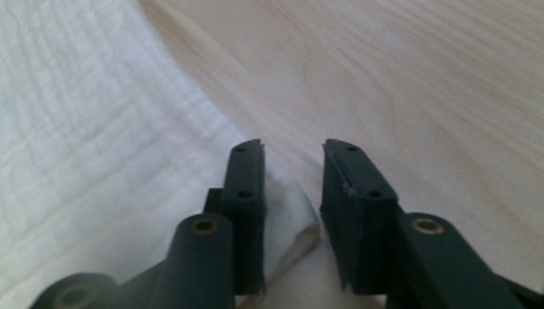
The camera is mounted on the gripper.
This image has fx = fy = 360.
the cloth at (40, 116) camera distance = 0.130 metres
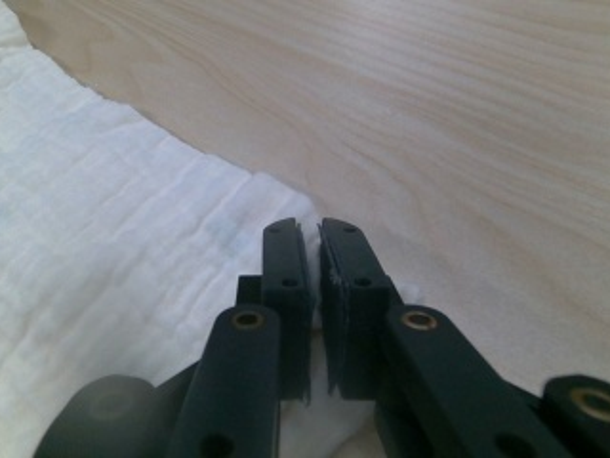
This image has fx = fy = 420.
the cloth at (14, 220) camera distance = 0.130 metres
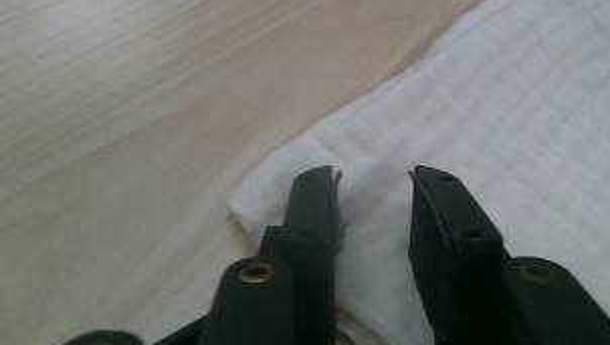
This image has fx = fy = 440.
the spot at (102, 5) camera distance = 0.155 metres
